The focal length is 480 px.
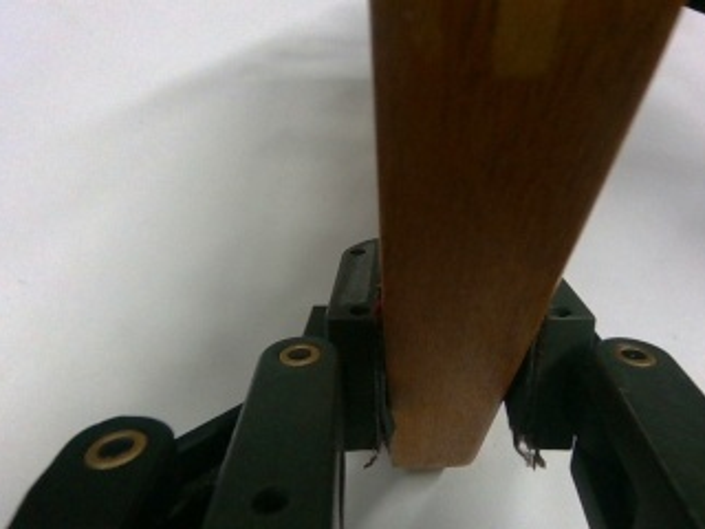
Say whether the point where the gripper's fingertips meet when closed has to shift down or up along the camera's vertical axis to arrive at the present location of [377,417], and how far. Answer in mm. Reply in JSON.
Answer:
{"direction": "down", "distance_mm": 19}

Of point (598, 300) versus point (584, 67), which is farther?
point (598, 300)

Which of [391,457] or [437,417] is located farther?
[391,457]

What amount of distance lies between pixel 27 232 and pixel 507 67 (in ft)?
0.539

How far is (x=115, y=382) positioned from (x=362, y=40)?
0.630 feet

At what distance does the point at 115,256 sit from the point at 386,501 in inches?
4.25

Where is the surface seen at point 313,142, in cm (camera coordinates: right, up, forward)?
(-1.5, 4.9, 19.3)

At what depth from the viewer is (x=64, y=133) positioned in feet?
0.605

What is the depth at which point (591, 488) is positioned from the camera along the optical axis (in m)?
0.069

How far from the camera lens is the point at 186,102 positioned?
7.87 inches

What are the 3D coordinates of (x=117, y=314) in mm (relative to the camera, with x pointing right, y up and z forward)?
(-67, -14, 143)

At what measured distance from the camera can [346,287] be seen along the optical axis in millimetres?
88

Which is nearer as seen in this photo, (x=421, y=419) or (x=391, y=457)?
(x=421, y=419)

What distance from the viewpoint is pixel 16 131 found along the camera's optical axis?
18.3cm

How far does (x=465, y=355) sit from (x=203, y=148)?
14.6 cm

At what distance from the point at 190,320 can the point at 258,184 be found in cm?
5.8

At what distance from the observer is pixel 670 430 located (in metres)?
0.054

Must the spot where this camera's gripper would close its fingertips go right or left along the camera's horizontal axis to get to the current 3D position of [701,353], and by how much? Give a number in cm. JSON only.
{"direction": "right", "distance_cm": 9.6}

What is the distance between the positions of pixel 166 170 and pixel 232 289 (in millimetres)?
57

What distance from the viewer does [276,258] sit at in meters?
0.158

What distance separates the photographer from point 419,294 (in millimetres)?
63

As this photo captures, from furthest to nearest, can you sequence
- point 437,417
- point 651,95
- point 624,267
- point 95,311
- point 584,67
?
point 651,95, point 624,267, point 95,311, point 437,417, point 584,67

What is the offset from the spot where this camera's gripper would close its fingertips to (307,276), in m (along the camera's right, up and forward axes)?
(-0.034, 0.004, 0.043)

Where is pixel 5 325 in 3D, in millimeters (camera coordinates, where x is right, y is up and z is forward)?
(-94, -17, 139)

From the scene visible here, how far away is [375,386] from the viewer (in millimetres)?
79

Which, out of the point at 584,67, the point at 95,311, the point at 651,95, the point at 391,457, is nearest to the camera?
the point at 584,67

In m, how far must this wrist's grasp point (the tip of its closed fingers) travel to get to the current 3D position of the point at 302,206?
0.076
